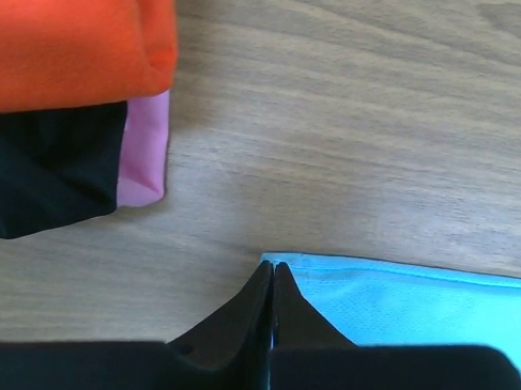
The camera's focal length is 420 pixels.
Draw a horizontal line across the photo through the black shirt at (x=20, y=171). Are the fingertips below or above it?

below

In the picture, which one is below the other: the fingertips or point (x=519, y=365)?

point (x=519, y=365)

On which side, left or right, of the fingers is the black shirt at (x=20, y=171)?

left

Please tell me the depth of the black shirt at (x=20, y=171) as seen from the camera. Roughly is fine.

about 0.11 m

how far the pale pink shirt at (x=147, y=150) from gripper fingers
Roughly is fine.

about 0.07 m

